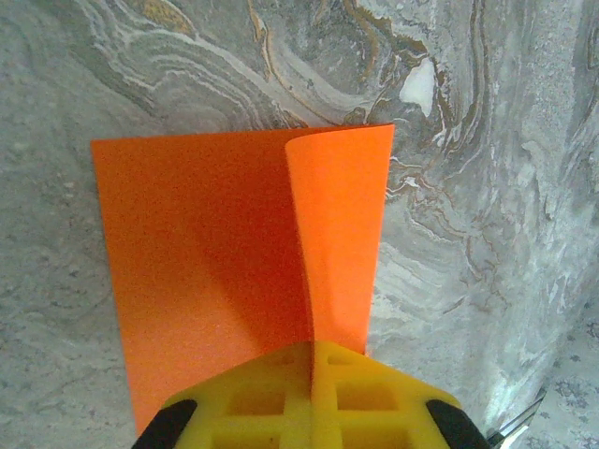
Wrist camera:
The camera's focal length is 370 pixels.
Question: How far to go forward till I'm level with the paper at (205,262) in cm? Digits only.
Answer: 1.8

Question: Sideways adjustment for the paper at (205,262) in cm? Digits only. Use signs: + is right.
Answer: -2.9

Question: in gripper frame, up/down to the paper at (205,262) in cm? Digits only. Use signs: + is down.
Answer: -1.8

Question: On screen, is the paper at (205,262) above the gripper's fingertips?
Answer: yes

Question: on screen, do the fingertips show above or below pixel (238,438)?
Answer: above

